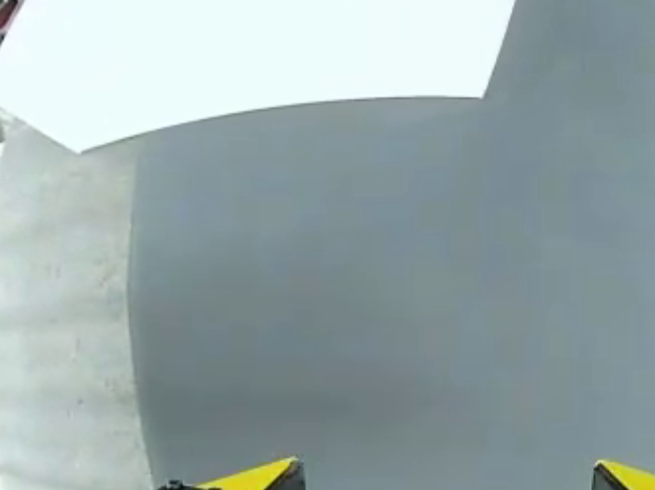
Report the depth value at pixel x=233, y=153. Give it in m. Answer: 0.328 m
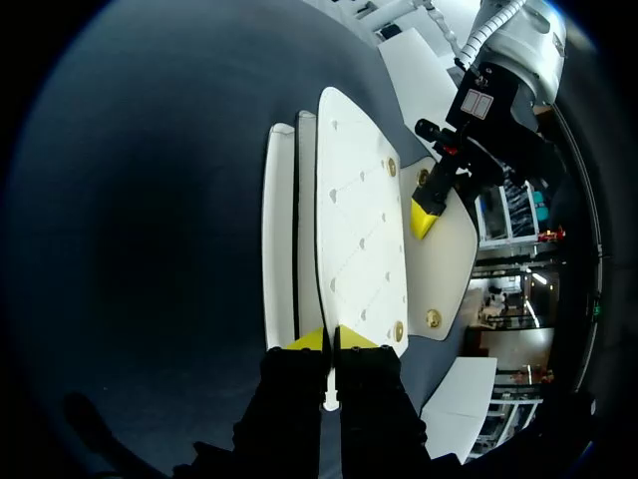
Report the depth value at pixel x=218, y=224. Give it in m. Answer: 0.118 m
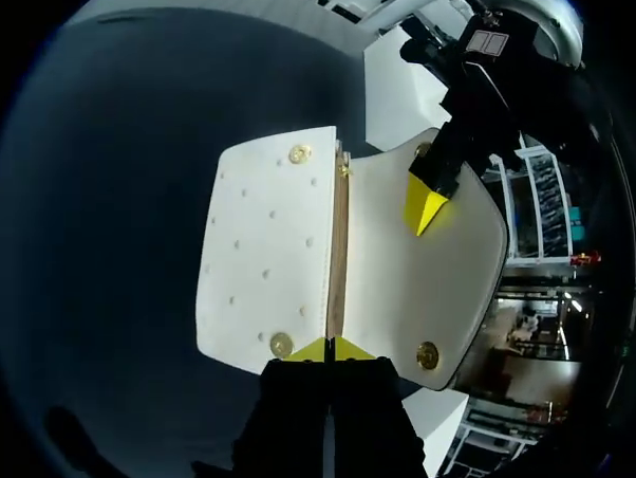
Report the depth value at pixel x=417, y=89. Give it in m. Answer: 0.321 m
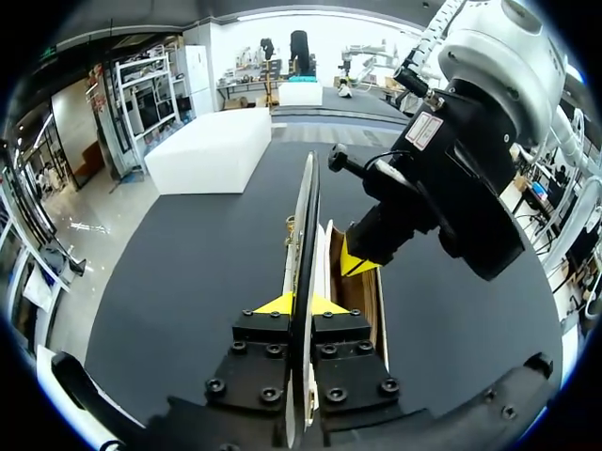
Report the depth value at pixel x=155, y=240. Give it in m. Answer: 0.404 m
